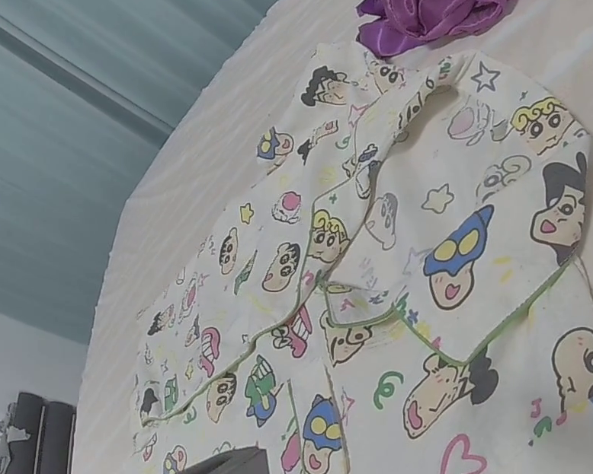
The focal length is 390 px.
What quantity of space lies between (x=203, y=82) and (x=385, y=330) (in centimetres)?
163.7

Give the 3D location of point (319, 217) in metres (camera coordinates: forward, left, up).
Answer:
(0.328, -0.019, 0.016)

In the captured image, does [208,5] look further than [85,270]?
No

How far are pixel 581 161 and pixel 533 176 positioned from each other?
0.026 m

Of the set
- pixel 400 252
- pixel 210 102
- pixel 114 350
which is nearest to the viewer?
pixel 400 252

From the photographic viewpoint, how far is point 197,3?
1434mm

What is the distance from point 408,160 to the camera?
27.4cm

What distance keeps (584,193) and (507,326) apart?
0.076 metres

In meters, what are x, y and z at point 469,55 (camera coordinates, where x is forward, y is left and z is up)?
(0.250, -0.116, 0.134)

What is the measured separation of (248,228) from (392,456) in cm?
31.6

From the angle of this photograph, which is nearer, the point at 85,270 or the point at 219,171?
the point at 219,171

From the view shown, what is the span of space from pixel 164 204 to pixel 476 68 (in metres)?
0.827

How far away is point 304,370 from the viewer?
0.268m

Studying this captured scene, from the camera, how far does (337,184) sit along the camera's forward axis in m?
0.343

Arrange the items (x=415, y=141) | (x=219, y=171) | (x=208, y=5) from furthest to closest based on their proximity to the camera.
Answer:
(x=208, y=5) → (x=219, y=171) → (x=415, y=141)

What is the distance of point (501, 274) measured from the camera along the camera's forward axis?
16.3 cm

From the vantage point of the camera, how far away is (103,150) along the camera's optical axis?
5.821 ft

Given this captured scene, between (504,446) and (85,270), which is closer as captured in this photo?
(504,446)

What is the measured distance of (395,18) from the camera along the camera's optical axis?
331 millimetres

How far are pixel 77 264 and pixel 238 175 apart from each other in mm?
1914

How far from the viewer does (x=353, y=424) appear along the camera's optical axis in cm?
20.9

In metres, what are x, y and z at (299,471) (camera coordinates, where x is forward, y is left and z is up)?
(0.230, 0.006, -0.145)

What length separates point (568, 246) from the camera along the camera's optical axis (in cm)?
14.8
